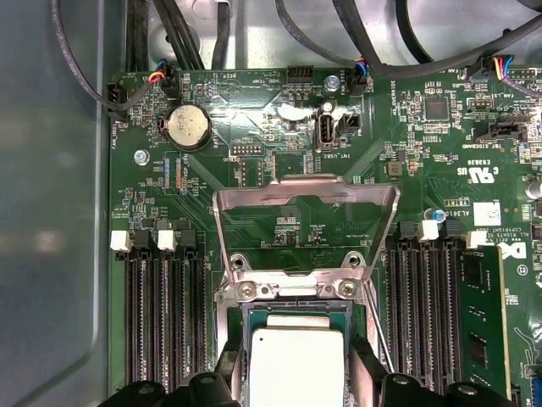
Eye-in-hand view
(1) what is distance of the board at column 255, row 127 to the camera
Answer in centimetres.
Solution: The board at column 255, row 127 sits about 16.5 cm away.
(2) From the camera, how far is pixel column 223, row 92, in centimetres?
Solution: 16.6 cm, roughly.
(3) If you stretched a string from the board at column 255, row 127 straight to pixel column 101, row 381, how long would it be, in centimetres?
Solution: I'd say 14.0 cm.
